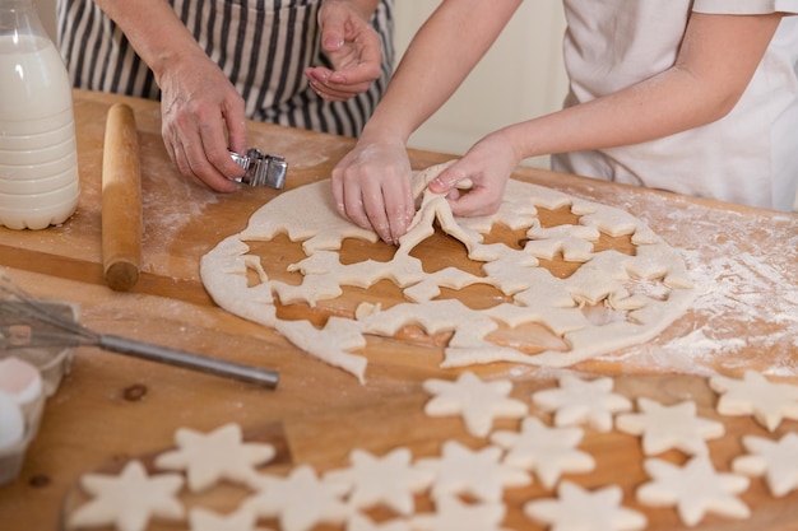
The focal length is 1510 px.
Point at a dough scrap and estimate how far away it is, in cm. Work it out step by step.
Location: (422, 287)
Edges: (200, 264), (690, 283)
Size in the image = √((690 - 200)² + (283 - 264)²) = 490 px
Actual size ≈ 39.7 cm
Depth = focal length × actual size / size in the image = 1510 × 39.7 / 490 = 122.3 cm
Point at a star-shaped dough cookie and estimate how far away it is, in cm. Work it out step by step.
Location: (214, 456)
Edges: (156, 459), (273, 453)
Size in the image = √((273 - 156)² + (459 - 453)²) = 117 px
Actual size ≈ 7.7 cm
Depth = focal length × actual size / size in the image = 1510 × 7.7 / 117 = 99.4 cm
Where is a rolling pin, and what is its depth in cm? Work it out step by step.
Location: (121, 200)
Edges: (120, 103), (121, 290)
Size in the image = √((121 - 120)² + (290 - 103)²) = 187 px
Actual size ≈ 15.6 cm
Depth = focal length × actual size / size in the image = 1510 × 15.6 / 187 = 126.0 cm
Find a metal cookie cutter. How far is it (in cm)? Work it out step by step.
Location: (260, 168)
Edges: (230, 155), (284, 175)
Size in the image = √((284 - 230)² + (175 - 155)²) = 58 px
Actual size ≈ 5.2 cm
Depth = focal length × actual size / size in the image = 1510 × 5.2 / 58 = 135.4 cm
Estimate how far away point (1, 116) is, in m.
1.208
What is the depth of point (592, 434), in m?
1.052
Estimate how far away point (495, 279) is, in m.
1.227
